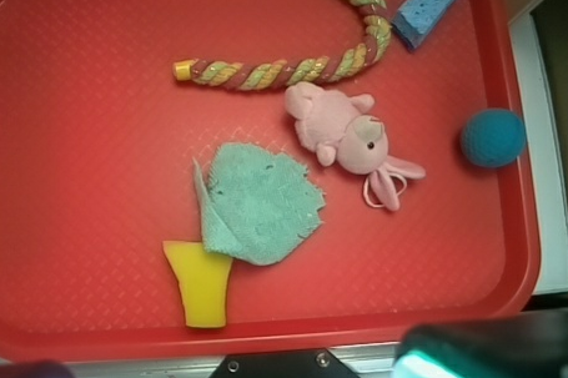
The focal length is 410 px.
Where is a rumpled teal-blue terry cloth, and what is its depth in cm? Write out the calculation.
Position in the image: (256, 202)
Opposite edges: (196, 189), (321, 222)
Size in the image = sqrt((321 - 196)^2 + (222 - 189)^2) = 129 px
Actual size: about 8.8 cm
Depth = focal length * actual size / size in the image = 410 * 8.8 / 129 = 28.0 cm
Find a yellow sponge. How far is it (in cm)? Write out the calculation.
Position in the image: (204, 287)
Opposite edges: (197, 242), (197, 327)
Size in the image = 327 - 242 = 85 px
Actual size: about 5.3 cm
Depth = focal length * actual size / size in the image = 410 * 5.3 / 85 = 25.6 cm
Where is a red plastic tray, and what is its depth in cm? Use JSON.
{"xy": [56, 124], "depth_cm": 28.9}
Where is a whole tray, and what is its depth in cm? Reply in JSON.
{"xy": [56, 184], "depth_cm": 28.6}
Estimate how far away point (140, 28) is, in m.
0.29
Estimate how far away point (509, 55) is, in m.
0.29
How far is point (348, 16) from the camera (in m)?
0.30
